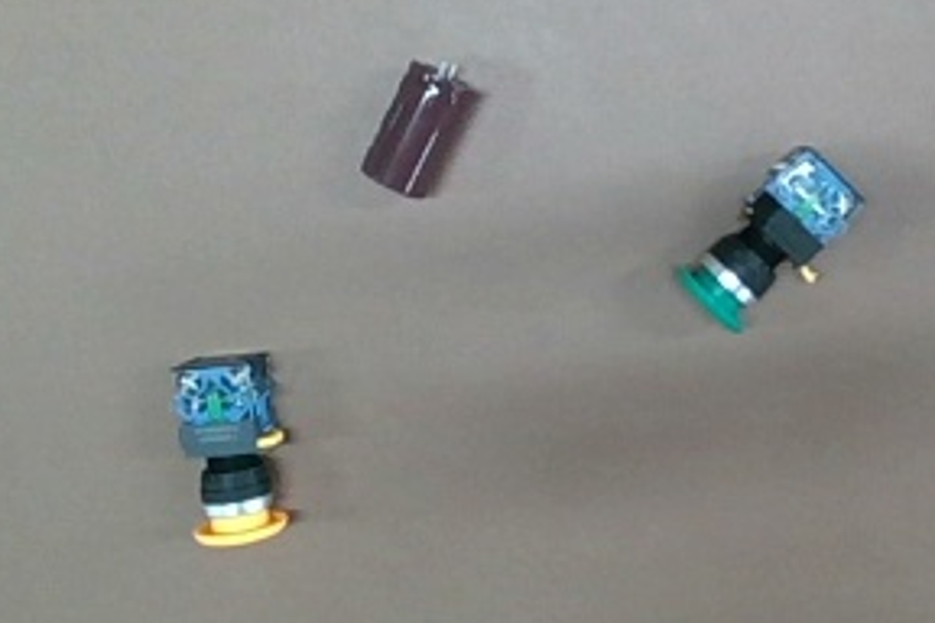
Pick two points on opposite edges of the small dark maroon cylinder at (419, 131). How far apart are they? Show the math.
Actual span: about 5.7 cm
Endpoints: (391, 189), (453, 65)
Apparent span = sqrt((453 - 391)^2 + (189 - 65)^2) = 139 px
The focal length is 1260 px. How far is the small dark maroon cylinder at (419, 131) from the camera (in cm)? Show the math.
Distance = focal length * actual span / apparent span = 1260 * 5.7 / 139 = 51.7 cm
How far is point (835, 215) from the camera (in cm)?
51.3
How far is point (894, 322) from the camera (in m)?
0.55
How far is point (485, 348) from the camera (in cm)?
55.0
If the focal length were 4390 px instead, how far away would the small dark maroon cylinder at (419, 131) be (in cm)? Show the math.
Distance = focal length * actual span / apparent span = 4390 * 5.7 / 139 = 180.0 cm
